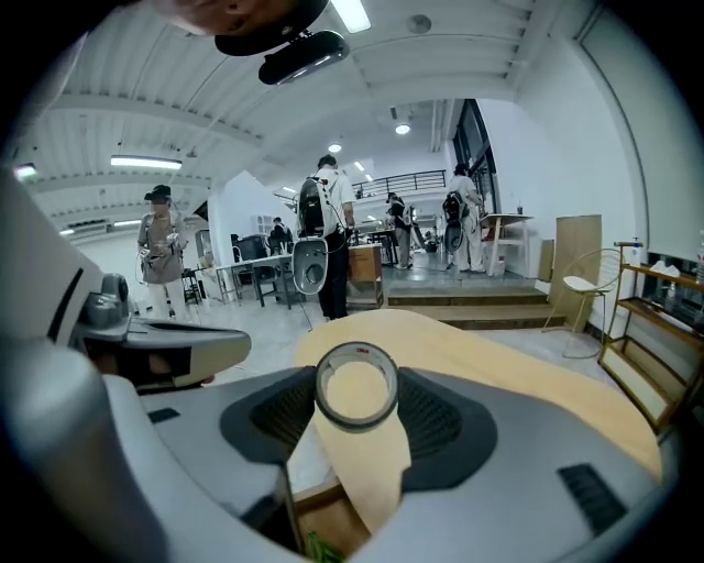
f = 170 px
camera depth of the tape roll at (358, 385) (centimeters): 33.9
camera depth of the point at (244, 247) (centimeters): 307.7
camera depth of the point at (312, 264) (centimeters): 132.6
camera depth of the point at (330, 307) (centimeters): 161.0
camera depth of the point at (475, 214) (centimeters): 190.0
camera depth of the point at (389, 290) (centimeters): 194.4
